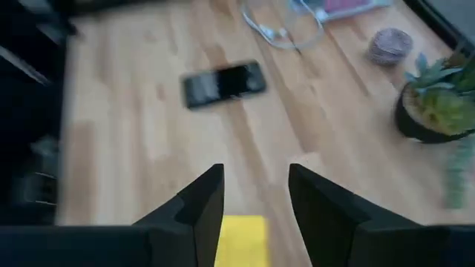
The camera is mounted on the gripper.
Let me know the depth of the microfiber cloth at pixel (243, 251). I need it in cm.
approx. 29.9cm
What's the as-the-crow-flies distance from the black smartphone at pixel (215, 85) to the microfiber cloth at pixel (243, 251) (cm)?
approx. 29.1cm
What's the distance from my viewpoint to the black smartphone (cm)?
approx. 46.0cm
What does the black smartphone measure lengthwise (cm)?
approx. 15.5cm
